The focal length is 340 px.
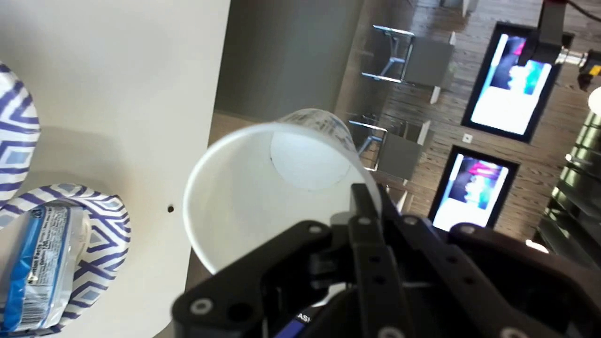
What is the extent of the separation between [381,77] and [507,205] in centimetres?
192.3

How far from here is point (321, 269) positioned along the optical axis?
0.121 m

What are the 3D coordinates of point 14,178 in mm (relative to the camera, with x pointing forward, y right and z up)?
(256, -214, -6)

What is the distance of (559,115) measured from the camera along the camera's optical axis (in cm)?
334.1

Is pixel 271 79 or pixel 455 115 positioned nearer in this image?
pixel 271 79

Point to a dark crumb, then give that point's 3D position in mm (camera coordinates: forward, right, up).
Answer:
[171,208], at (465, -177, -52)

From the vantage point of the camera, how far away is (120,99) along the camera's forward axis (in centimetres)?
34.6

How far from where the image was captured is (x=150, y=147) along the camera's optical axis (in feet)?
1.307

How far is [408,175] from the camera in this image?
326.6cm

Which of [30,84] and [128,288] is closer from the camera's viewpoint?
[30,84]

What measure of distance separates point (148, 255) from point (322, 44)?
1.499 feet

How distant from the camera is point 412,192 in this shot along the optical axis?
4034mm

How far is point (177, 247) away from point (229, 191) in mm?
363

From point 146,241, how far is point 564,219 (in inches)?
158.27

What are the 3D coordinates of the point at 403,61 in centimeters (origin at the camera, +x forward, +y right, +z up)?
(336.7, 98.0, 106.0)

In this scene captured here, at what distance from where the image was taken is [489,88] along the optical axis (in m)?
3.492

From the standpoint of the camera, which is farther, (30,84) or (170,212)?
(170,212)

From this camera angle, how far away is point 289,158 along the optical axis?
0.228 metres
